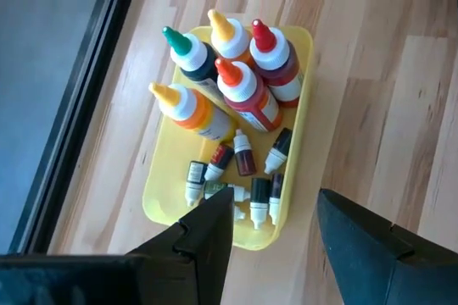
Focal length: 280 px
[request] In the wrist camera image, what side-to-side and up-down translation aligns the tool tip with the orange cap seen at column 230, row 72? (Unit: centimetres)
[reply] left by 2.8 centimeters, up by 4.4 centimeters
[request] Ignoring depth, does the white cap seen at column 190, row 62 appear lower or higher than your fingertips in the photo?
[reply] higher
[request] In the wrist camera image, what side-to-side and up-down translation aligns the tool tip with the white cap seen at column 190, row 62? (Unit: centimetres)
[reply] left by 6.4 centimeters, up by 5.0 centimeters
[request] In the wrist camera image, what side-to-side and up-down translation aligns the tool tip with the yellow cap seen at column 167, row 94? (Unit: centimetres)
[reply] left by 7.6 centimeters, up by 2.8 centimeters
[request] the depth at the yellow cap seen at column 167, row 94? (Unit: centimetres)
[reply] around 20.6 centimeters
